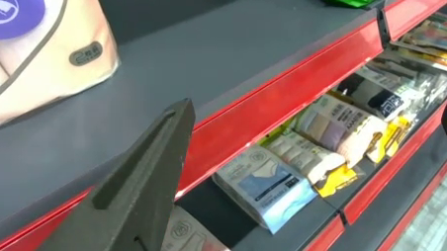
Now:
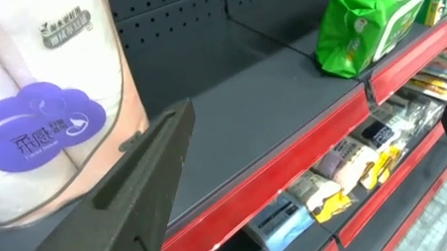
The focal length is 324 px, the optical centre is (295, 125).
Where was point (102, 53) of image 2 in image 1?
out of view
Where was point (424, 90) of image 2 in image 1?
[433, 63]
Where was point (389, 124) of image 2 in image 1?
[397, 92]
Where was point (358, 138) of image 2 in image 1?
[364, 108]
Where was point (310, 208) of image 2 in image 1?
[311, 180]
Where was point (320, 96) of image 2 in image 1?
[325, 21]
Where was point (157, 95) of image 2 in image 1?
[130, 23]
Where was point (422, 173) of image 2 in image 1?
[429, 156]
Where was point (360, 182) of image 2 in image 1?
[366, 155]
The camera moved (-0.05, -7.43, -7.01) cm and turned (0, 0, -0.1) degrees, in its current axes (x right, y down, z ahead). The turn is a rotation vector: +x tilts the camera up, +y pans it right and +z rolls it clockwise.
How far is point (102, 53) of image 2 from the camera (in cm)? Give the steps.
In image 1: out of view, so can't triangulate
Depth: about 26.4 cm
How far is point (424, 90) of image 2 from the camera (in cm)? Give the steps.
In image 1: (433, 63)
Lens distortion: small
Corrected for the turn = (433, 63) rotated by (0, 0, 0.1) degrees = (433, 63)
Parallax in y = 63 - 90 = -27 px
Pixels from centre = 63 - 125 = -62 px
Depth = (focal length * move down - pixels from centre * move ahead) / parallax = (324 * (-7.43) - (-62) * (-7.01)) / (-27) = (-2407.32 - 434.62) / (-27) = -2841.94 / (-27) = 105.3 cm
